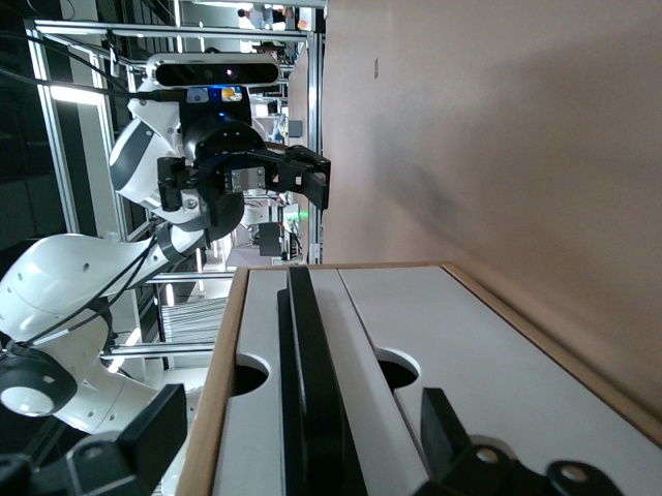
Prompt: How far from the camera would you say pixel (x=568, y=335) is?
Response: about 0.228 m

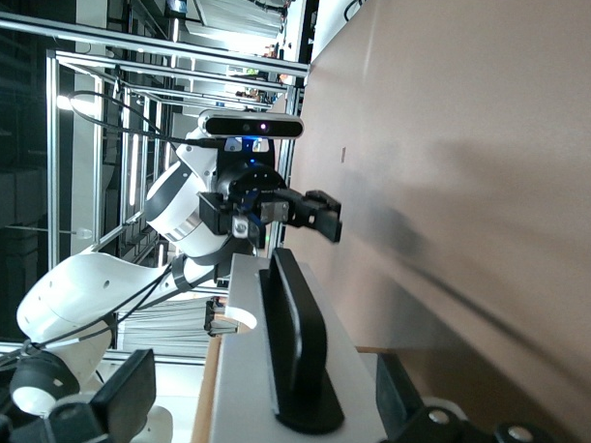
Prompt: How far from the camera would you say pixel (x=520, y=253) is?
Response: about 0.246 m

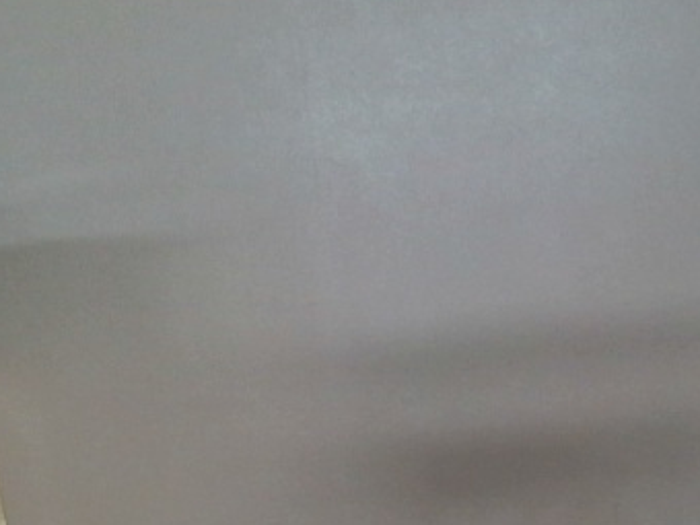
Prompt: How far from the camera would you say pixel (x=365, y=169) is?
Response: about 0.548 m

